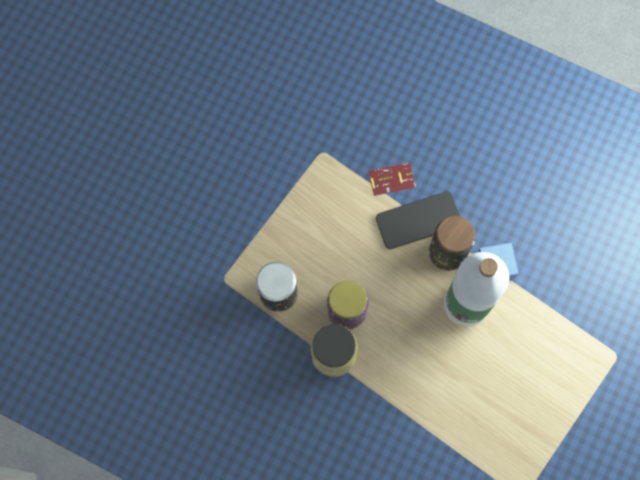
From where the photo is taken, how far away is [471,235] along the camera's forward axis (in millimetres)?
1960

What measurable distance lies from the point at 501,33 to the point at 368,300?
652 mm

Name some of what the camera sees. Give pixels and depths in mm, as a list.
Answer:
- bottle (476, 289): 1816 mm
- jar (451, 242): 1957 mm

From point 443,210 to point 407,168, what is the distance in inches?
4.45

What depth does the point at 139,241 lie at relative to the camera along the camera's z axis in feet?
6.929

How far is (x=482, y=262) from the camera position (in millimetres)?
1772

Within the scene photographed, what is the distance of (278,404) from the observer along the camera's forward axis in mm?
2026

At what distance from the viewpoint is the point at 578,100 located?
7.143 ft

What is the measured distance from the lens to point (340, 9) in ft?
7.336

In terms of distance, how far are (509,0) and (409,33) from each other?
3.544 ft

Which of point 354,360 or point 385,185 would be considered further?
point 385,185

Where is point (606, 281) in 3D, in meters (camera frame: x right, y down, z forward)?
(0.554, 0.080, 2.079)

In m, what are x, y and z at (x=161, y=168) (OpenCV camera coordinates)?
(-0.317, -0.143, 2.151)

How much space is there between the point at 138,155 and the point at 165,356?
0.412 metres

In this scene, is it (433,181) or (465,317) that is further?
(433,181)

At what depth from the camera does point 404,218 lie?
2.108 metres

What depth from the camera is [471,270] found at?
1811mm
